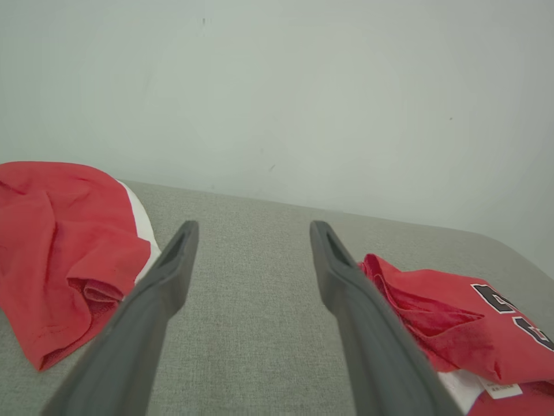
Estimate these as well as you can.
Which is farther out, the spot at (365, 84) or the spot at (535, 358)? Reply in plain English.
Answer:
Probably the spot at (365, 84).
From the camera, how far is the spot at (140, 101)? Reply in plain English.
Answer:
It's roughly 489mm from the lens.
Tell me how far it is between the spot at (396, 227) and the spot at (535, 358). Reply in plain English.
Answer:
Just about 283mm.
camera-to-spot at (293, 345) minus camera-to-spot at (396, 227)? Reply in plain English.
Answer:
Looks like -275mm.
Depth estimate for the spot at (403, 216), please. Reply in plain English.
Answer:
Around 757mm.
